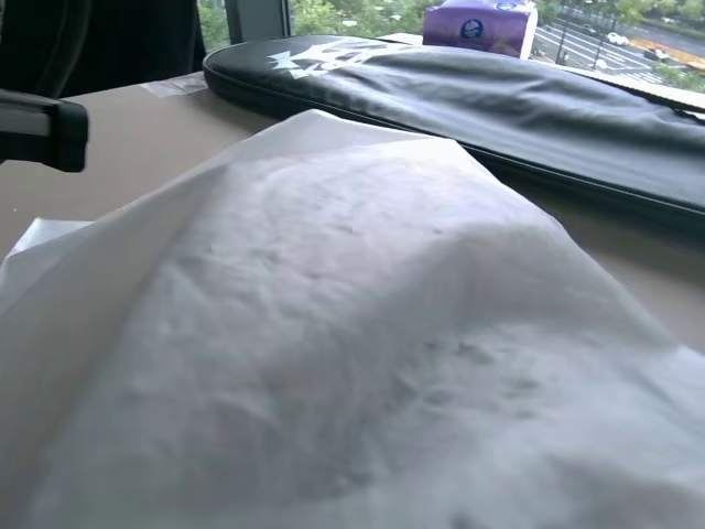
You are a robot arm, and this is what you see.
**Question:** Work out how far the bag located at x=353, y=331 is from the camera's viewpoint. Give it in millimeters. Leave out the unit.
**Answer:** 154

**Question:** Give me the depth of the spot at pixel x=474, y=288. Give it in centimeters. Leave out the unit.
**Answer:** 17.3

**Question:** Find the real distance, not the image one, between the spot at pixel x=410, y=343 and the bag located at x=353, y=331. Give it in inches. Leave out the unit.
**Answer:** 0.9

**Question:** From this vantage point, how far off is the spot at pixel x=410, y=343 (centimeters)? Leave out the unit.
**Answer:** 16.0

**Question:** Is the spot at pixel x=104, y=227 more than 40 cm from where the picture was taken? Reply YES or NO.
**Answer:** NO

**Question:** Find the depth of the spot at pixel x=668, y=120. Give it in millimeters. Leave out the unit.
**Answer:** 269

